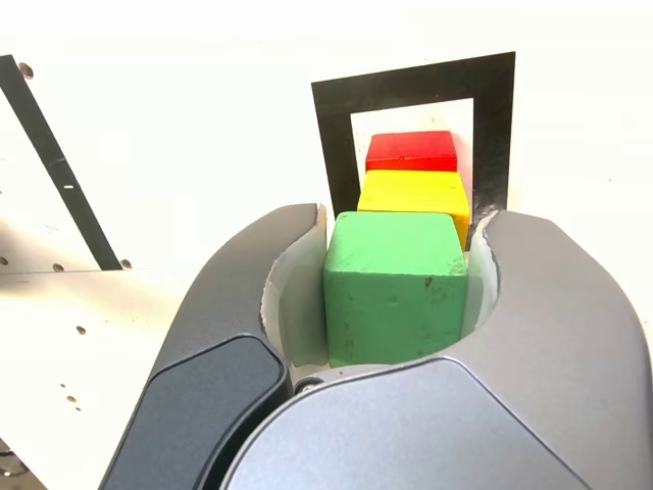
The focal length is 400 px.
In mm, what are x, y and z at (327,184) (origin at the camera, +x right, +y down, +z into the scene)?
(2, -36, 233)

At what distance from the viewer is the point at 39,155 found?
261 millimetres

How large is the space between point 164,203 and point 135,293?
0.306ft

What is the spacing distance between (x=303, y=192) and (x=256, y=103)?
2.21 inches

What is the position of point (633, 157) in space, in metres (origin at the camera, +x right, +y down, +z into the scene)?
(0.152, -0.043, 0.194)

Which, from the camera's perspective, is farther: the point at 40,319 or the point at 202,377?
the point at 40,319

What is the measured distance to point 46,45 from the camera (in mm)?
221

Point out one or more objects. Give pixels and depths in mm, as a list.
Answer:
- red cube [412, 152]: 181 mm
- green cube [395, 291]: 107 mm
- yellow cube [414, 192]: 158 mm
- narrow black strip [51, 162]: 262 mm

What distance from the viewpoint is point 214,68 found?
0.211 meters

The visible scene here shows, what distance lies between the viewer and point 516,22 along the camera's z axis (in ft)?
0.574

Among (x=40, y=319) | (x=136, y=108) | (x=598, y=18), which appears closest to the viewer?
(x=598, y=18)

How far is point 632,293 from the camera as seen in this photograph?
9.12 inches

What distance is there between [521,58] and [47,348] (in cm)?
44.4

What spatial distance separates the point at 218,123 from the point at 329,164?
67mm

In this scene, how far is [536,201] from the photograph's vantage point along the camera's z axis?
214 millimetres

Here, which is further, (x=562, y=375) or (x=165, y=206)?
(x=165, y=206)

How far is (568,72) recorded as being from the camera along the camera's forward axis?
18.1 cm

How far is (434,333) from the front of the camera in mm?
111
